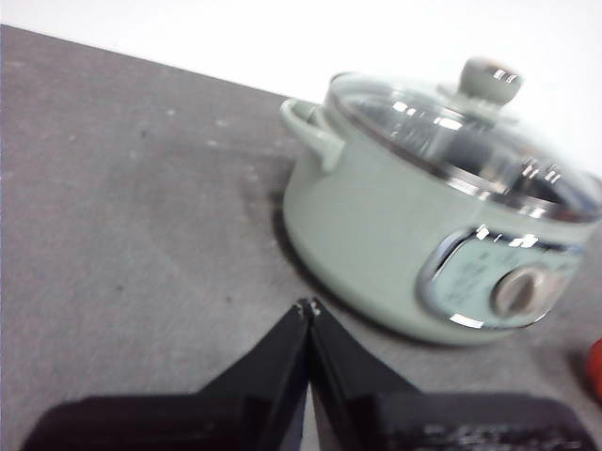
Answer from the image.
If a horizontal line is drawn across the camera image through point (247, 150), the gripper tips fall below it.
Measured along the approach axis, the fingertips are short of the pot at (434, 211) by 13.9 centimeters.
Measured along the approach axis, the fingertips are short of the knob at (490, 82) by 22.6 centimeters.
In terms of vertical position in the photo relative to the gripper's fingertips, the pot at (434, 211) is further up.
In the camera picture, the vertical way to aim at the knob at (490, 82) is up.
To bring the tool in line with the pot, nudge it right.
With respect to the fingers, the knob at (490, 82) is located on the right.
